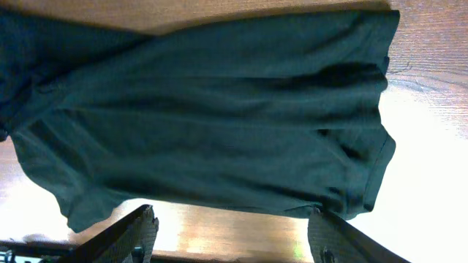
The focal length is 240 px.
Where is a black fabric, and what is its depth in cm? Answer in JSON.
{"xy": [215, 115], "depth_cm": 31.7}
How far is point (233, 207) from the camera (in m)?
0.378
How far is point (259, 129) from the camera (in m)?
0.320
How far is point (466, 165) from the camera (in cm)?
29.9
